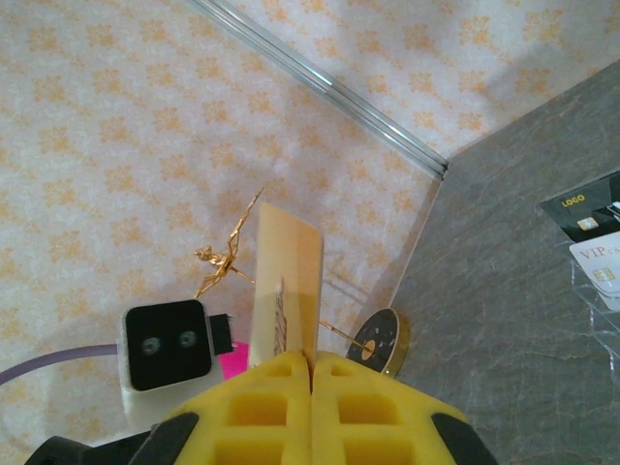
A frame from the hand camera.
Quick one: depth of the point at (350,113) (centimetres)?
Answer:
83.1 cm
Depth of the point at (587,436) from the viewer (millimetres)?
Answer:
284 mm
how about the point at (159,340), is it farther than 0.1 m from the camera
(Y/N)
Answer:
Y
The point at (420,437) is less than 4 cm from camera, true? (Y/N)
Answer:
N
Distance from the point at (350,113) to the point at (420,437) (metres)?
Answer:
0.827 m
